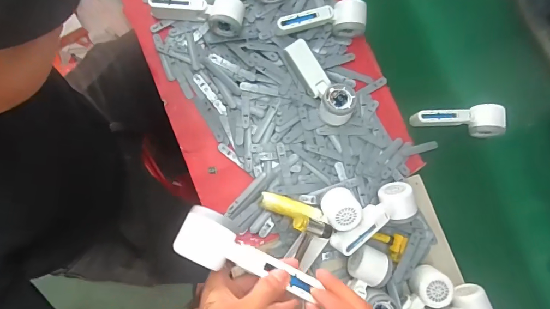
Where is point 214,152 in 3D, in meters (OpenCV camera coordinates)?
(-0.118, -0.005, 0.663)

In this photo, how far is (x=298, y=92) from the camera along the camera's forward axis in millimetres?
636

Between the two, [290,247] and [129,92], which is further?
[129,92]

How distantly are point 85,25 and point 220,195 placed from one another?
77.1 cm

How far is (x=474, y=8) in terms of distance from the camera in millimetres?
814

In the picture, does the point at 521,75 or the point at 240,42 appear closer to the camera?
the point at 240,42

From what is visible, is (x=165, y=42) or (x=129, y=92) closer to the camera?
(x=165, y=42)

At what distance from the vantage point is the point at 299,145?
640 millimetres

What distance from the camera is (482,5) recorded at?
812 millimetres

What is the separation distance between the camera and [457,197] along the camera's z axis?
0.774m

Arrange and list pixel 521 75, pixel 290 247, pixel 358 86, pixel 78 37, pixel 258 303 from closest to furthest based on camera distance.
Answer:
pixel 258 303, pixel 290 247, pixel 358 86, pixel 521 75, pixel 78 37

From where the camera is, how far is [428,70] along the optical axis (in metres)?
0.746

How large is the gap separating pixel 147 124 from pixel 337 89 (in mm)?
431

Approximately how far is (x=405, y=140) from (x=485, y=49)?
0.326 meters

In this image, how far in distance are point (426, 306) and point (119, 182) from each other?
57.9 centimetres

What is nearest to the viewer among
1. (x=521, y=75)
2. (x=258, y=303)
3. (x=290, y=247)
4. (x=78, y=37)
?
(x=258, y=303)

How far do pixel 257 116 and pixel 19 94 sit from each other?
0.417 m

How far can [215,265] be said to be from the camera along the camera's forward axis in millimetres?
374

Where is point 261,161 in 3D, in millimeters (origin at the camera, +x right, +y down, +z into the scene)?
(-26, 12, 632)

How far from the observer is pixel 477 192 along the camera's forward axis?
0.748m

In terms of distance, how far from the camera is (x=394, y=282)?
0.625m

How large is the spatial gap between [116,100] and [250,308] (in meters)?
0.560

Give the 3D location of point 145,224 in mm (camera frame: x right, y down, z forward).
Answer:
(-265, 142, 701)
